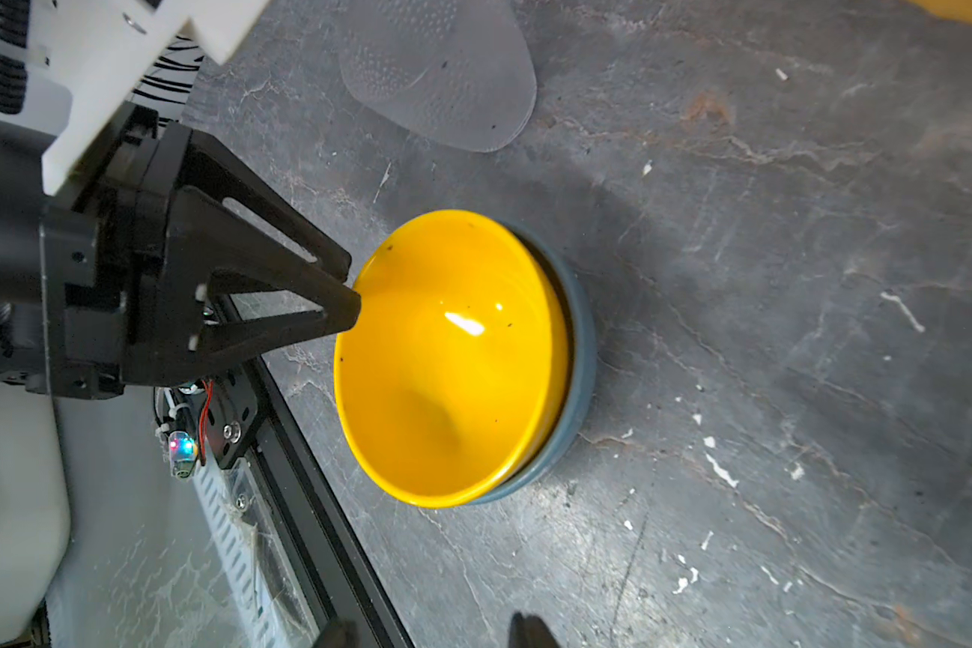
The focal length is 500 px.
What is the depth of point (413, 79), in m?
0.202
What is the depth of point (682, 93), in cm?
21.0
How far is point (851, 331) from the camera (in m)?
0.168
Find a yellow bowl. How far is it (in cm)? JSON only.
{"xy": [454, 354], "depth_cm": 24.7}
